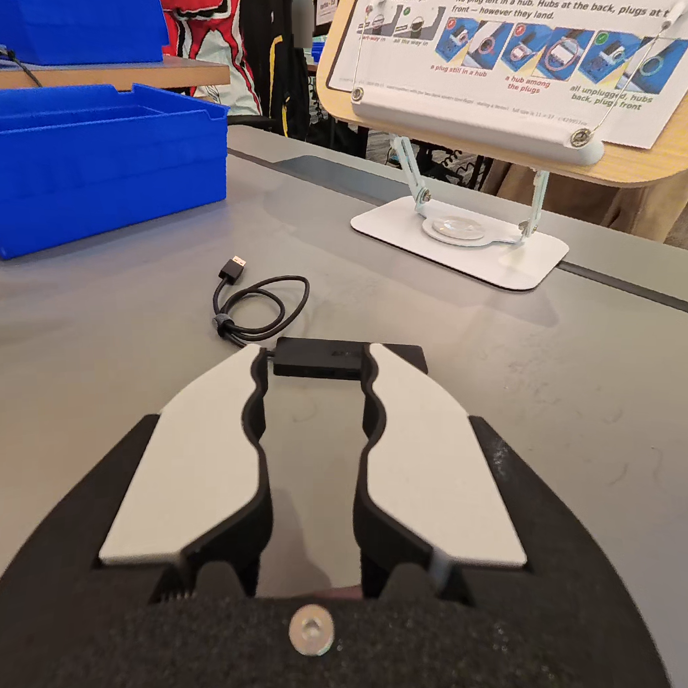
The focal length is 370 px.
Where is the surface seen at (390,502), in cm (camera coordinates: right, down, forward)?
(0.9, 3.1, 6.9)

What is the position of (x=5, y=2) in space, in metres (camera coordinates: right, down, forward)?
(-0.533, -0.531, 0.585)

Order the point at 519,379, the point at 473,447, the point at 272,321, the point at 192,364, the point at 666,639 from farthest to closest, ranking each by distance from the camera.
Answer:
the point at 272,321, the point at 519,379, the point at 192,364, the point at 666,639, the point at 473,447

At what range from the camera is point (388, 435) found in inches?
3.39

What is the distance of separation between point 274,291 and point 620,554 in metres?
0.295

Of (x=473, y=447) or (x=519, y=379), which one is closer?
(x=473, y=447)

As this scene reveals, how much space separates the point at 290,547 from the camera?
0.165 metres

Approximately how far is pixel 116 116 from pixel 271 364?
499mm

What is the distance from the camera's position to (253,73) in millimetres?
1377

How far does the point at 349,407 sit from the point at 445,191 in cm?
48.5

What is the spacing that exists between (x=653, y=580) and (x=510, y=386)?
0.420ft

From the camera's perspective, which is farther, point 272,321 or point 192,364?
point 272,321

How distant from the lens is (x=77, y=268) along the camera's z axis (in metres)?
0.336

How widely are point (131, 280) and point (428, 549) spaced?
0.352 meters

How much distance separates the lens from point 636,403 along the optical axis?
271 millimetres

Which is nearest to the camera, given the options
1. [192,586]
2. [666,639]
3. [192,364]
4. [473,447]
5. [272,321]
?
[192,586]

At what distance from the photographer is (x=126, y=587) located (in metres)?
0.052

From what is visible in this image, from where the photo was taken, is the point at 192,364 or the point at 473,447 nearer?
the point at 473,447

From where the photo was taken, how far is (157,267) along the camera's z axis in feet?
1.149

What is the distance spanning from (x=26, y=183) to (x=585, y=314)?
20.36 inches

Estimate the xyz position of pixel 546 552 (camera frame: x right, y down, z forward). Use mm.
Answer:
(34, 36, 63)

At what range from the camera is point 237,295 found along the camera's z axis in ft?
1.031

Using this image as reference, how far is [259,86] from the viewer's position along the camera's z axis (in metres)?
1.391
